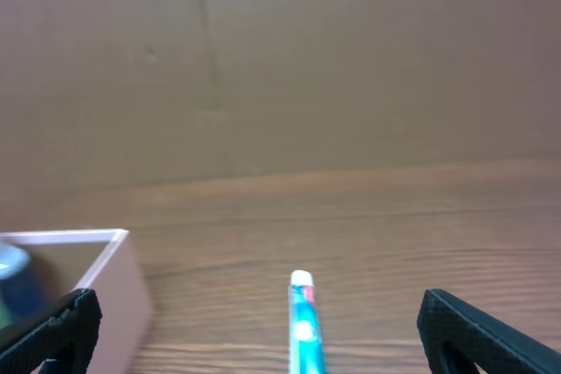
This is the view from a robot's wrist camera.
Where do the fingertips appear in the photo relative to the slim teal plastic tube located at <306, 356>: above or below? The fingertips appear above the slim teal plastic tube located at <306, 356> in the photo.
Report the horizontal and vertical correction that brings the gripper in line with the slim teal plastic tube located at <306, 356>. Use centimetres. Translate 4.1 centimetres right and 16.4 centimetres down.
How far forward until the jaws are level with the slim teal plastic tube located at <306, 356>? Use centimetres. 11.5 centimetres ahead.
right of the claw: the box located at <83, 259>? nope
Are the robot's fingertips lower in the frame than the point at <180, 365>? Nope.
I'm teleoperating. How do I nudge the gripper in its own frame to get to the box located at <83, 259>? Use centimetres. You'd move 16.9 centimetres left, 13.1 centimetres down and 19.7 centimetres forward.
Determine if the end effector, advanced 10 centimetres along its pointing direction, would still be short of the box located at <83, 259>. yep
